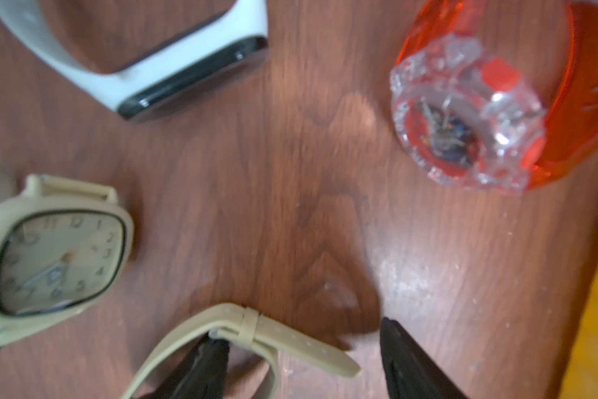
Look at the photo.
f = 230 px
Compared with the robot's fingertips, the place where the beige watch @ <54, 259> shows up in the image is higher.
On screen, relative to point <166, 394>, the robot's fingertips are higher.
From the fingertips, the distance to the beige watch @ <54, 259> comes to 84 mm.
